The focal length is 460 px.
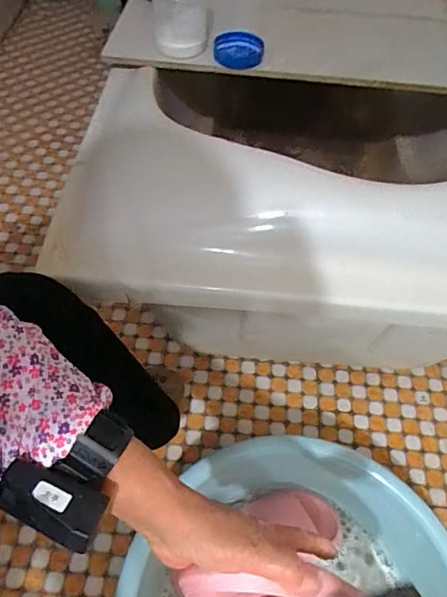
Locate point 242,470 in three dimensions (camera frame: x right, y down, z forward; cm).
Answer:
(2.7, 25.6, 65.9)

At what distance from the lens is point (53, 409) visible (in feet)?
1.002

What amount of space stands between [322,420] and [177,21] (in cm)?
67.8

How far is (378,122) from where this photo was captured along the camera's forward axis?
1062 millimetres

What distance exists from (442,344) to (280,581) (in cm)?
49.2

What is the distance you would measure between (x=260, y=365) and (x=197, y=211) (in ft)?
1.551

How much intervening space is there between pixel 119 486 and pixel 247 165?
0.336m

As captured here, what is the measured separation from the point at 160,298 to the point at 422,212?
0.889 ft

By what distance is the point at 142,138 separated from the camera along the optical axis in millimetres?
528

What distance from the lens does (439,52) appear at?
0.756 m

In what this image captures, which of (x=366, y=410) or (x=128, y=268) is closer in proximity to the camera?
(x=128, y=268)

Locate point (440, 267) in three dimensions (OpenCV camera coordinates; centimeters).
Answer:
(21.0, -2.8, 45.1)

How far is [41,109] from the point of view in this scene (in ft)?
4.473

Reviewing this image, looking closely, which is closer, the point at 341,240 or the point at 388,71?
the point at 341,240

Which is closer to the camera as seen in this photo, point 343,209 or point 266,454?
point 343,209

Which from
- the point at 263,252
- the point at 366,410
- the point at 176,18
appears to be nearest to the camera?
the point at 263,252

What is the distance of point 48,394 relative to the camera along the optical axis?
1.012 feet

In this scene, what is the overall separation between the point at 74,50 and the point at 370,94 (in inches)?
39.78

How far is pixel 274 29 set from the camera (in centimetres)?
75.7

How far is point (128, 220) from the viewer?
504 mm

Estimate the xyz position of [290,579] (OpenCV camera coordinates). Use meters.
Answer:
(0.046, 0.193, 0.303)

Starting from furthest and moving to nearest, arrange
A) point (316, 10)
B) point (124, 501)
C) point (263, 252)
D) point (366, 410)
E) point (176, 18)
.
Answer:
point (366, 410)
point (316, 10)
point (176, 18)
point (263, 252)
point (124, 501)

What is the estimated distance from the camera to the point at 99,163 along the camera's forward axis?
546mm
